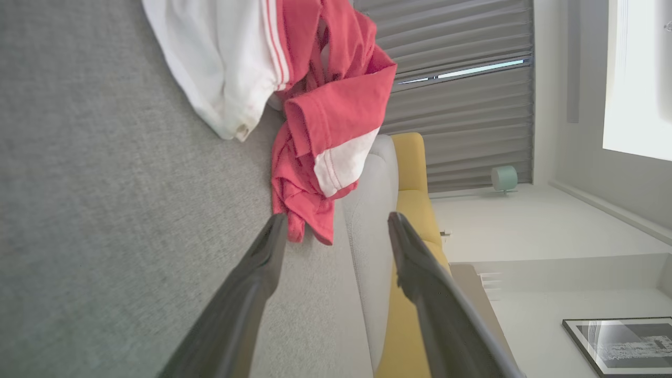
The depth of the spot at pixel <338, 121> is 8 in.
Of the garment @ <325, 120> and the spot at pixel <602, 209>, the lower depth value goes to the garment @ <325, 120>.
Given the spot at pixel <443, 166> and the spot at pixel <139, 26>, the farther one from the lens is the spot at pixel <443, 166>.
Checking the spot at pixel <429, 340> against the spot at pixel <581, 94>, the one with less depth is the spot at pixel <429, 340>.
